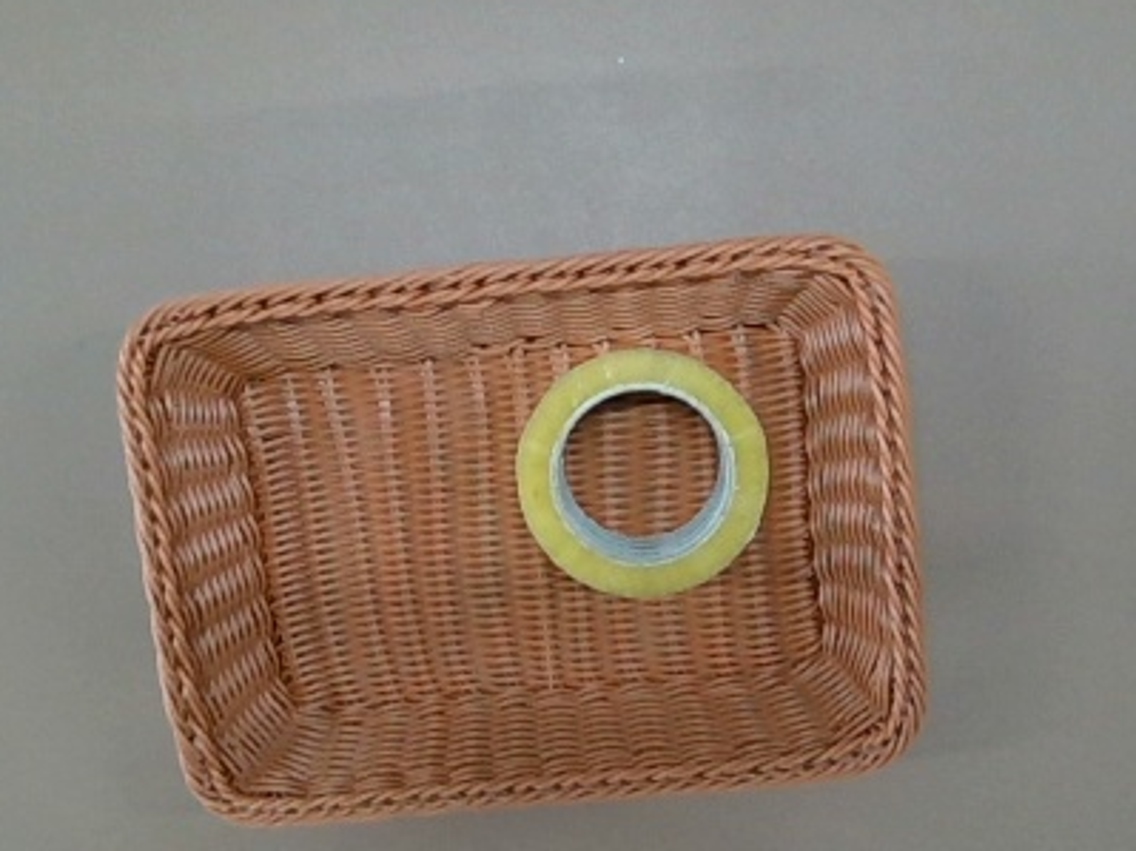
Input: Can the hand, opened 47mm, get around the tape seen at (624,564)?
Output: no
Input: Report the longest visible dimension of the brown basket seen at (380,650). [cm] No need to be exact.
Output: The physical length of the brown basket seen at (380,650) comes to roughly 34cm.
